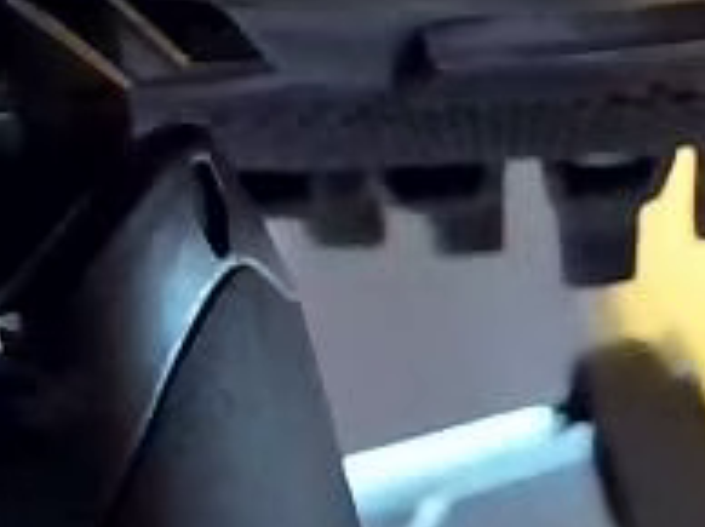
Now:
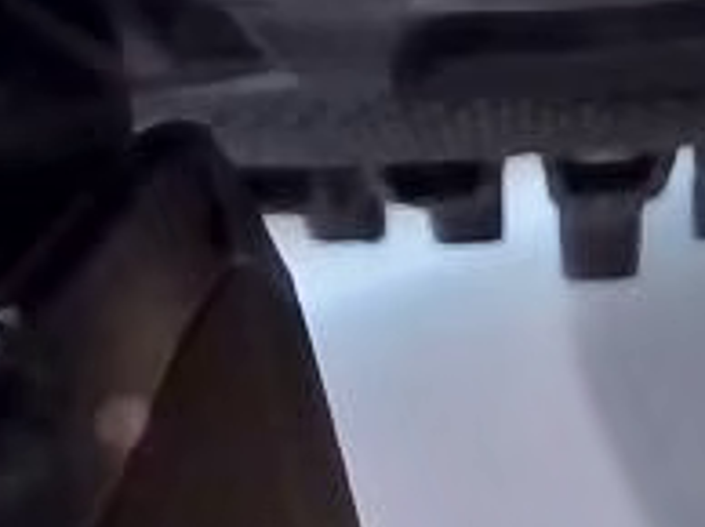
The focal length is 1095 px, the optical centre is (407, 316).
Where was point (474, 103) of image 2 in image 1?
on the gripper
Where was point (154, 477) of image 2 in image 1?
on the gripper
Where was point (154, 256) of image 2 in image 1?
on the gripper
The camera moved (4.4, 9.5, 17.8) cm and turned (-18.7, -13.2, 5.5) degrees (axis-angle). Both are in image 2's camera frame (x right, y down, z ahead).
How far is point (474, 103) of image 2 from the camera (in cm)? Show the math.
Match in image 1: it moves with the camera, so can't triangulate
Depth by eye ≈ 7.9 cm
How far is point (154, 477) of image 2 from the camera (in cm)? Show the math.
Match in image 1: it moves with the camera, so can't triangulate
Depth by eye ≈ 6.3 cm
